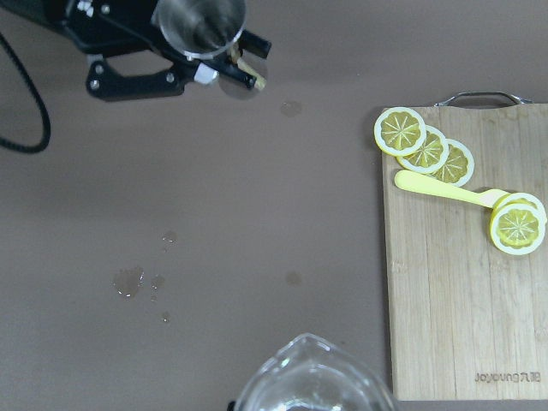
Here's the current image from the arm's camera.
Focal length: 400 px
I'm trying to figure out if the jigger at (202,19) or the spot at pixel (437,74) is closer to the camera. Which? The jigger at (202,19)
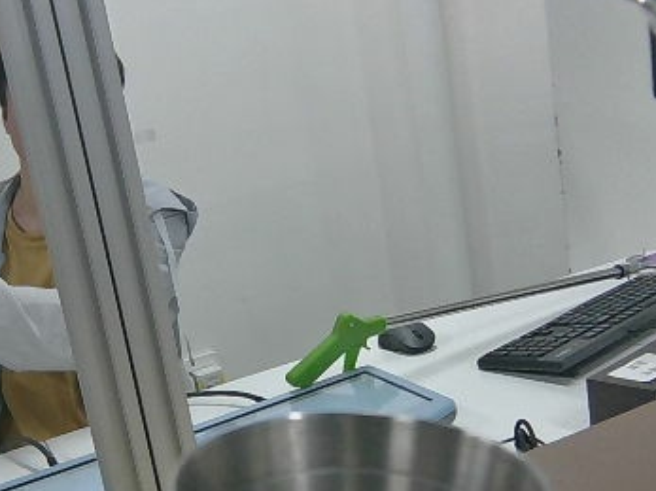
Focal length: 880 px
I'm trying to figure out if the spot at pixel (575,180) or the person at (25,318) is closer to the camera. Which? The person at (25,318)
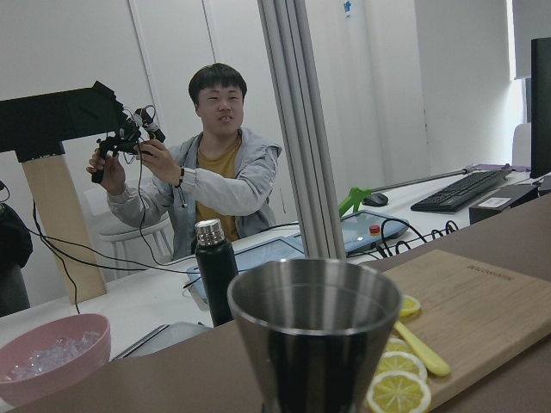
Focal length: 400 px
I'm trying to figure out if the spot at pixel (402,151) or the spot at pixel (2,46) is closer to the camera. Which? The spot at pixel (2,46)
